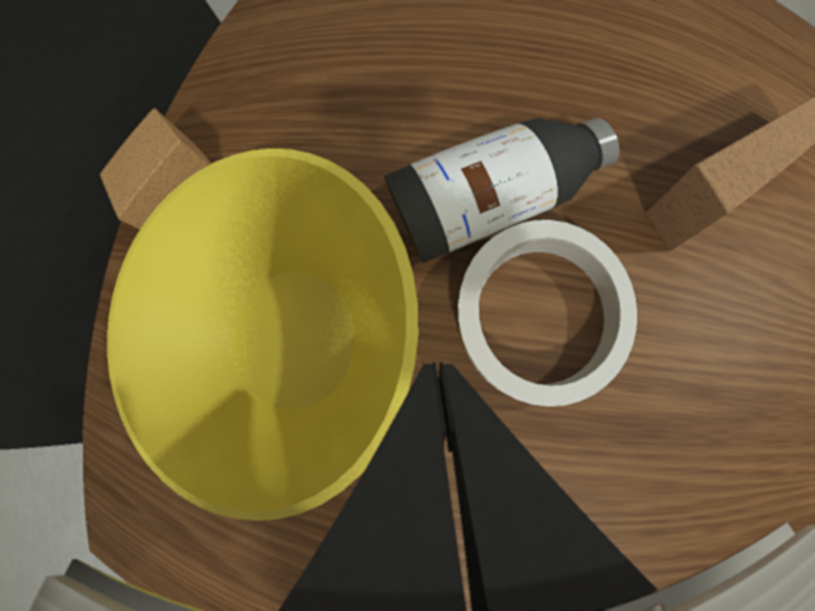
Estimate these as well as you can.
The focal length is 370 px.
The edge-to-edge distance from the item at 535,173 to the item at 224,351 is 0.015m.
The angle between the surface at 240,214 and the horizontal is 60 deg.
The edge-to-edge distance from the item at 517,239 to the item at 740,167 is 0.051m.
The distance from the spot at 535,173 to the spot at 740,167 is 0.123m.
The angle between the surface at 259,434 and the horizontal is 56 deg.
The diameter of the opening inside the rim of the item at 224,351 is 0.163m.
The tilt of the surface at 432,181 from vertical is 89 deg.
